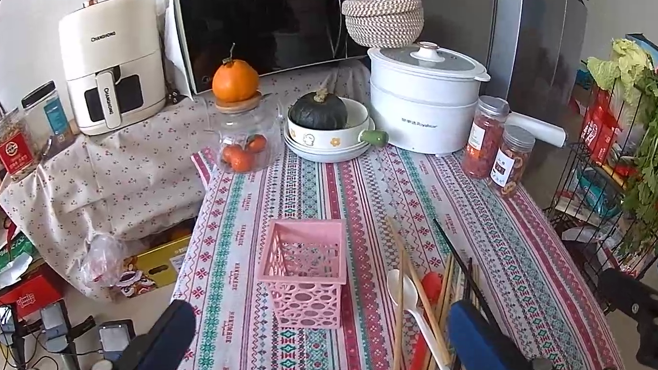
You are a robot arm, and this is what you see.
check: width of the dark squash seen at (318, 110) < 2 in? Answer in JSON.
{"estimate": false}
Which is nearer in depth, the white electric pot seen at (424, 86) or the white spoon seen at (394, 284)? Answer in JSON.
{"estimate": "white spoon"}
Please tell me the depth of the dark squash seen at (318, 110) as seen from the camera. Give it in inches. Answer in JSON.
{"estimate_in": 19.3}
